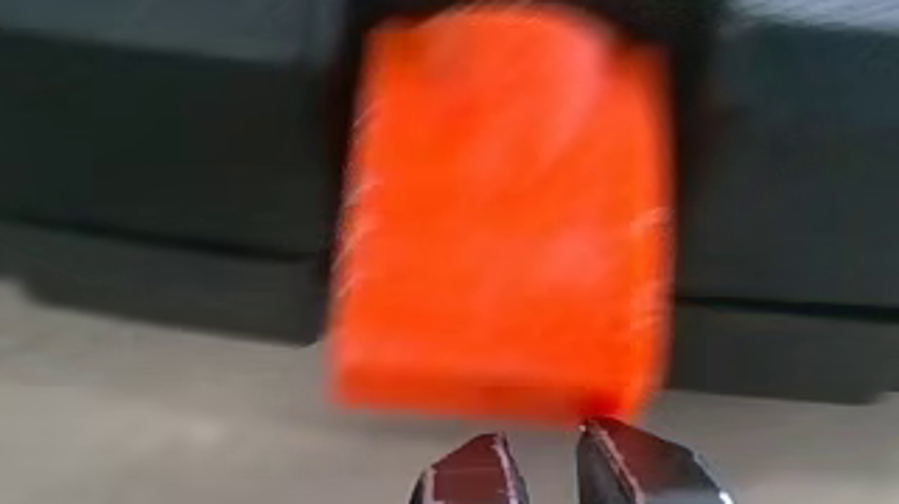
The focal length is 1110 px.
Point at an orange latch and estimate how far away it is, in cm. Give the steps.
Pixel: (502, 203)
Endpoints: (491, 417), (519, 1)
Size in the image = sqrt((519 - 491)^2 + (417 - 1)^2) = 417 px
True size ≈ 3.8 cm
Distance from the camera = focal length * true size / size in the image = 1110 * 3.8 / 417 = 10.1 cm
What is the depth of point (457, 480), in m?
0.081
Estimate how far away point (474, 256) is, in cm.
9.7
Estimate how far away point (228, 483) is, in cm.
12.9
